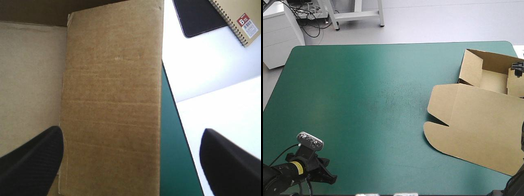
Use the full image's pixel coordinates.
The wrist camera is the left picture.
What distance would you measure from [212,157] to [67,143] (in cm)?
13.0

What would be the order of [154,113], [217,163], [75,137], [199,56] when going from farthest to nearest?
[199,56], [75,137], [154,113], [217,163]

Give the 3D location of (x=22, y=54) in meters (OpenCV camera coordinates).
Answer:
(-0.128, -0.040, 0.242)

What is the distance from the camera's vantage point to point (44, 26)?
0.813 feet

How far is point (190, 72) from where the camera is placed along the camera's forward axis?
0.427m

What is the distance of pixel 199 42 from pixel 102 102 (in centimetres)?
32.9

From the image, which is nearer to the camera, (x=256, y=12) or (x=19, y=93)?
(x=19, y=93)

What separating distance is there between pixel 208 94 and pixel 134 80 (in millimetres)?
290

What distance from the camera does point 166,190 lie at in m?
0.253

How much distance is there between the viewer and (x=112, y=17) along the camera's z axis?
0.592ft

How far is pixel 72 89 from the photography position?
19.2cm

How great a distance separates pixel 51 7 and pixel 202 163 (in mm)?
200

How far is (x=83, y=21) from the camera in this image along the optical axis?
0.195 m

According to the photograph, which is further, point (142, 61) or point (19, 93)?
point (19, 93)

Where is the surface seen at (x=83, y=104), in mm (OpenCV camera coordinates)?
(-42, 14, 184)

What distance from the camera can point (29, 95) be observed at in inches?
9.49

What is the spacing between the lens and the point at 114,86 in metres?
0.172
